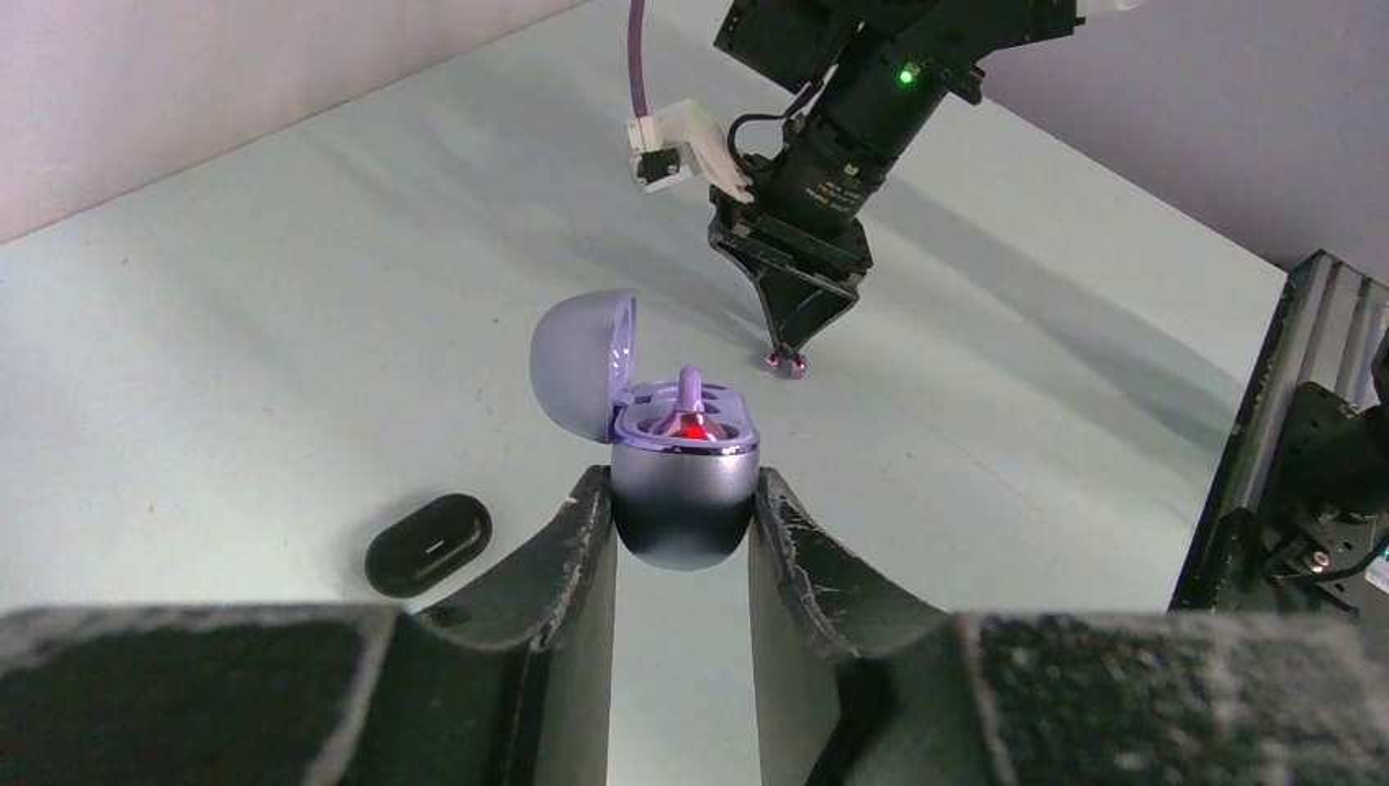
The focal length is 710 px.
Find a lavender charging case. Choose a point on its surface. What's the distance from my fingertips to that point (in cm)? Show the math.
Where the fingertips would meet: at (691, 484), depth ≈ 14.9 cm
Lavender charging case: at (682, 475), depth ≈ 12.0 cm
Ahead = object depth - fingertip depth = 12.0 - 14.9 = -2.9 cm
Right of the fingertips ≈ -0.1 cm
Down from the fingertips ≈ -0.5 cm
Distance = sqrt(ahead^2 + right^2 + down^2) = sqrt((-2.9)^2 + (-0.1)^2 + (-0.5)^2) = 2.9 cm
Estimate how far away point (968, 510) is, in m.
0.46
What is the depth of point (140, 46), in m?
0.44
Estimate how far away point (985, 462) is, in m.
0.49
